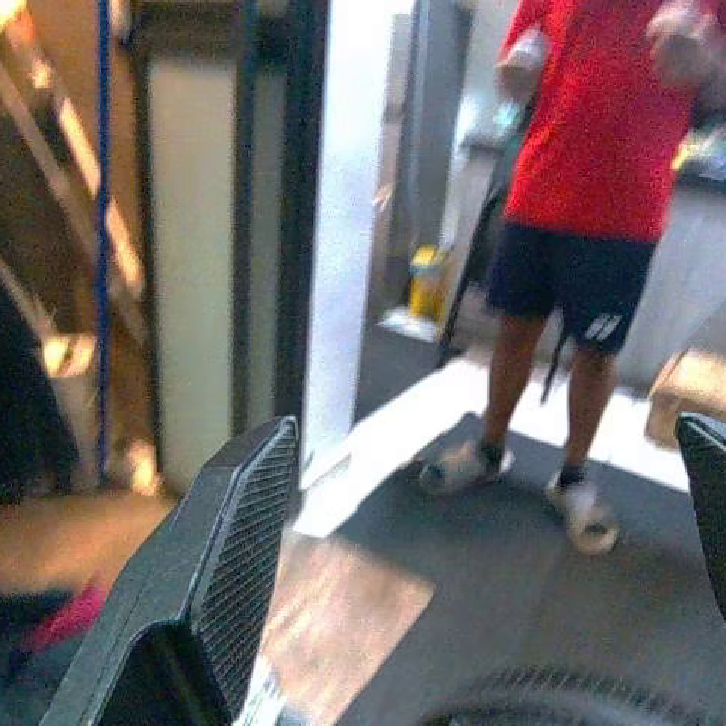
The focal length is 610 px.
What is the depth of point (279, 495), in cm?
10.0
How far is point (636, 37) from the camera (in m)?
1.004
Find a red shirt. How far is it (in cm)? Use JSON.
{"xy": [617, 99], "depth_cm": 103.6}
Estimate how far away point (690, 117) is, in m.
1.083
